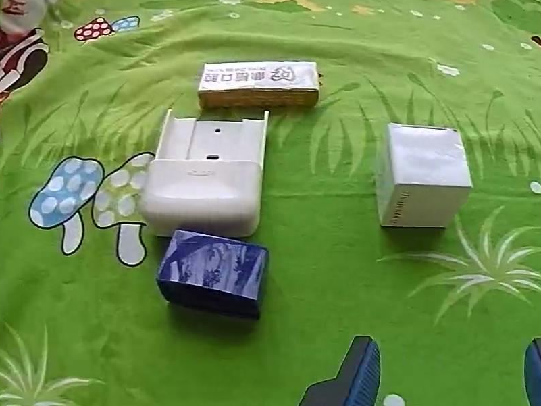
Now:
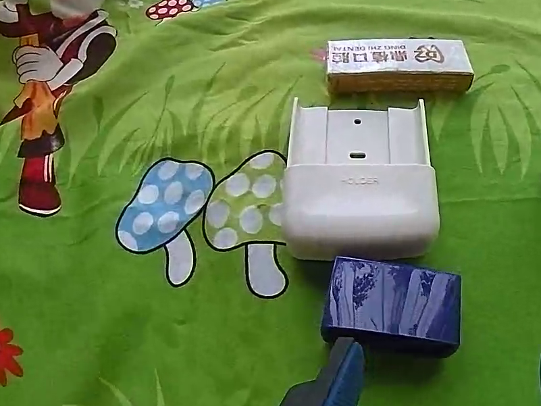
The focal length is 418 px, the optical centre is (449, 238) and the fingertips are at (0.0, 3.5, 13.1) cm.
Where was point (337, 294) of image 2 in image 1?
[170, 257]
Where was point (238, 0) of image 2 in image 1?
[147, 27]
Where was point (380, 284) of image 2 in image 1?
[202, 250]
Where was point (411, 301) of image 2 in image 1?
[225, 266]
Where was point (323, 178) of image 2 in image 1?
[174, 170]
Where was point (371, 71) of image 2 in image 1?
[232, 89]
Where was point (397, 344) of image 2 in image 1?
[213, 301]
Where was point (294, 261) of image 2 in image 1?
[153, 238]
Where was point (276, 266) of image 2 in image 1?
[139, 241]
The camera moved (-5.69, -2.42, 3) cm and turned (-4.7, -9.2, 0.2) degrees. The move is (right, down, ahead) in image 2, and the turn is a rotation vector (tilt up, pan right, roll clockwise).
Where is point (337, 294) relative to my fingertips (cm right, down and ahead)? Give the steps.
Match in image 1: (170, 257)
Lens distortion: too large to triangulate
Depth by eye ≈ 14.0 cm
Right of the camera ≈ -3.9 cm
Down from the camera ≈ 1.9 cm
From the fingertips = (right, down, depth) − fingertips = (-3.9, 1.9, 14.0) − (0.0, 3.5, 13.1) = (-3.9, -1.6, 0.9) cm
Between the fingers? maybe
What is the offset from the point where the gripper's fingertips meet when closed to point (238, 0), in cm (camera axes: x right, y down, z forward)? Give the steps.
Match in image 1: (147, 27)
Lens distortion: too large to triangulate
Depth by eye ≈ 22.6 cm
Right of the camera ≈ -14.5 cm
Down from the camera ≈ -16.4 cm
From the fingertips = (right, down, depth) − fingertips = (-14.5, -16.4, 22.6) − (0.0, 3.5, 13.1) = (-14.5, -19.9, 9.5) cm
Between the fingers? no
